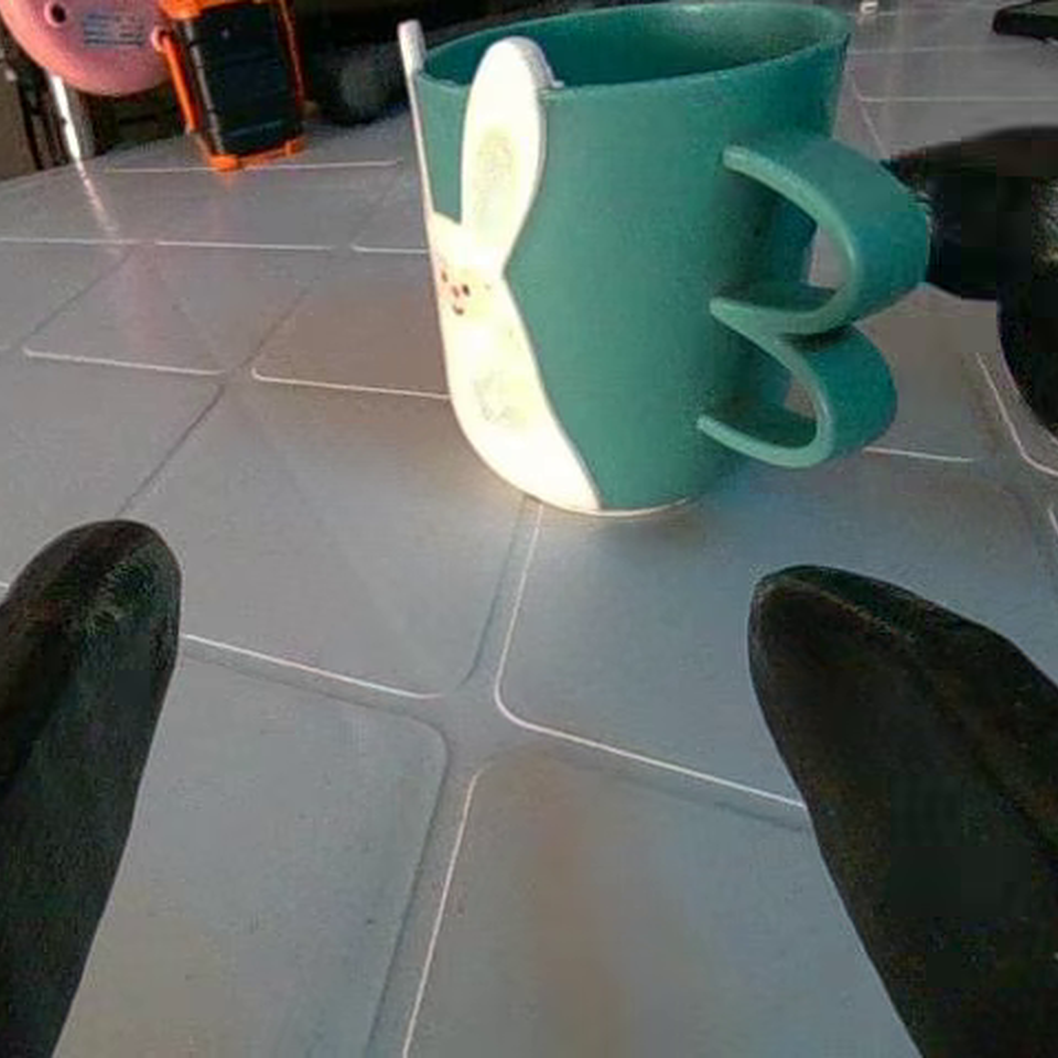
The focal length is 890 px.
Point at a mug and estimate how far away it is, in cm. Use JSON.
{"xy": [640, 170], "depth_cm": 14.1}
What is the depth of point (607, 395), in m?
0.168
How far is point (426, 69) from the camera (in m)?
0.167
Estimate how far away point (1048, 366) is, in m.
0.185
